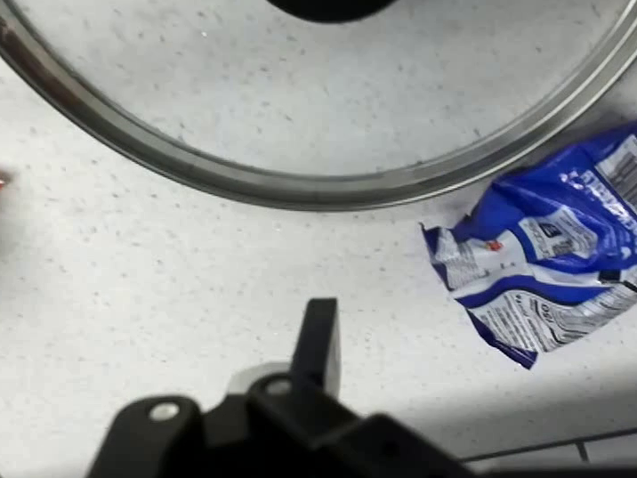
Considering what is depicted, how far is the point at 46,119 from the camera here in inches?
11.62

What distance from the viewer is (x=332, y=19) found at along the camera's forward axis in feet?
0.641

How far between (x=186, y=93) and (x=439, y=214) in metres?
0.133

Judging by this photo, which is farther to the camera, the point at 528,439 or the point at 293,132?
the point at 528,439

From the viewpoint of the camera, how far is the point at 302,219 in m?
0.329

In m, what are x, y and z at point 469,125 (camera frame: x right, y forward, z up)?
(0.069, 0.292, 0.052)

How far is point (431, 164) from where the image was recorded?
30.4cm

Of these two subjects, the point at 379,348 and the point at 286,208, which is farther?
the point at 379,348

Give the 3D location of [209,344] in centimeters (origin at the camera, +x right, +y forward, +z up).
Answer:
(-6.2, 38.8, -6.2)

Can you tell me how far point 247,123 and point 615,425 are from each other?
1.117 feet

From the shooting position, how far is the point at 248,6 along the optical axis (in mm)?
261

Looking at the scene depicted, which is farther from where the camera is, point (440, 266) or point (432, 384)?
point (432, 384)

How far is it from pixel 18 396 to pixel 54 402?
0.021 metres

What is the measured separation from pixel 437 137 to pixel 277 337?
158 millimetres

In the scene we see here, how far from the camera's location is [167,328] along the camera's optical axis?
1.243 ft

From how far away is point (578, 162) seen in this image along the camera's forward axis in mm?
270

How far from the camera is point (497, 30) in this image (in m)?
0.264
